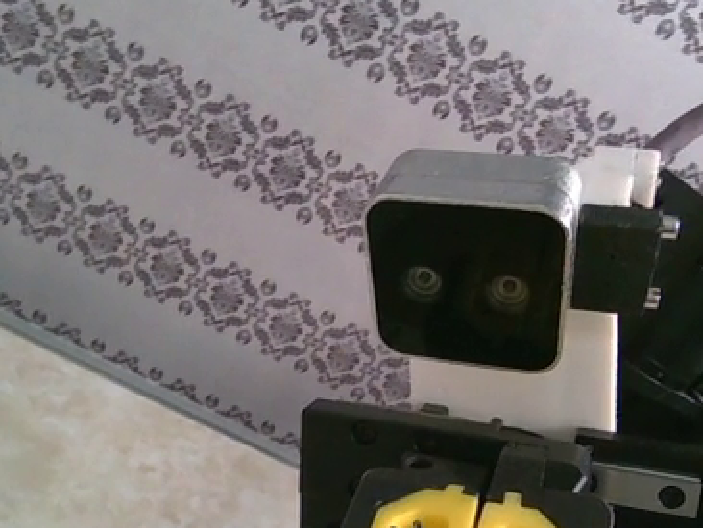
**closer one? the spot at pixel (398,296) / the spot at pixel (212,148)**
Going with the spot at pixel (398,296).

**closer one? the spot at pixel (181,527) / the spot at pixel (87,369)**
Going with the spot at pixel (181,527).

**closer one? the spot at pixel (694,87) / the spot at pixel (467,338)**
Going with the spot at pixel (467,338).

**What's the camera depth reading for the spot at pixel (339,14)? Roughly is fine.**
I'd say 0.61m.

**I'm wondering how far the spot at pixel (467,338) is from the spot at pixel (339,14). Roughly is fine.**
Roughly 0.49m in a straight line.

**Quick check: how far is the spot at pixel (212,148) from the spot at pixel (181,527)? Roughly is fine.**
Roughly 0.31m in a straight line.

